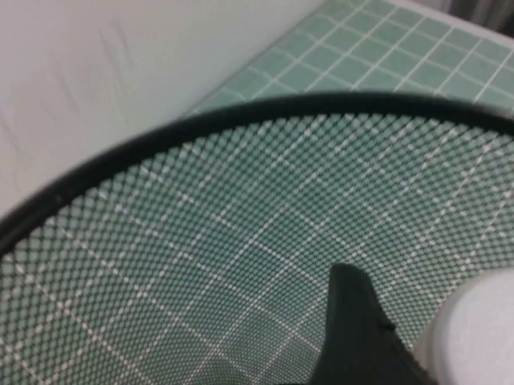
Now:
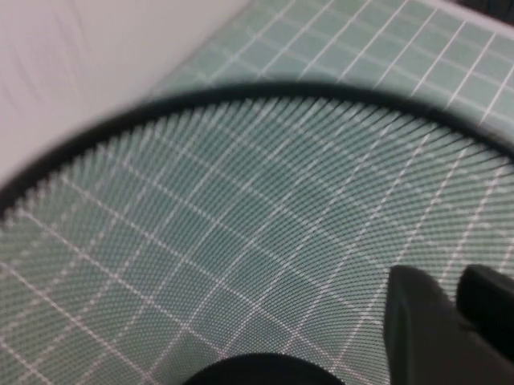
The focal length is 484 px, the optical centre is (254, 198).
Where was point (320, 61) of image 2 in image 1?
[363, 85]
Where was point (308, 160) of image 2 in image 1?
[351, 183]
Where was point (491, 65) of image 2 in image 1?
out of view
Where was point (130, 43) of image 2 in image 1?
[172, 60]
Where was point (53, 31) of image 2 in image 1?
[97, 44]
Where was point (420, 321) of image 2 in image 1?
on the gripper
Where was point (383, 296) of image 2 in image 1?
on the gripper
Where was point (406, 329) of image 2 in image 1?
on the gripper
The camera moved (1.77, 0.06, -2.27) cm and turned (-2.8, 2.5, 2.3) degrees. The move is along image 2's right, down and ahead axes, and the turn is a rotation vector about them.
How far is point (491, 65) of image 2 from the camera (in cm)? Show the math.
Same point in image 1: out of view, so can't triangulate
Depth ≈ 57.1 cm
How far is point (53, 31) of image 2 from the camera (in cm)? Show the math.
Same point in image 1: (97, 44)
Lens distortion: small
With the camera's turn undone = (97, 44) rotated by (2.8, -2.5, -2.3) degrees = (64, 22)
Shift in x = 64 - 53 = 11 px
Pixels from centre = 64 - 254 = -190 px
Depth = (focal length · move right - pixels from centre · move ahead) / shift = (484 · 1.77 - (-190) · (-2.27)) / 11 = (856.68 - 431.3) / 11 = 425.38 / 11 = 38.7 cm
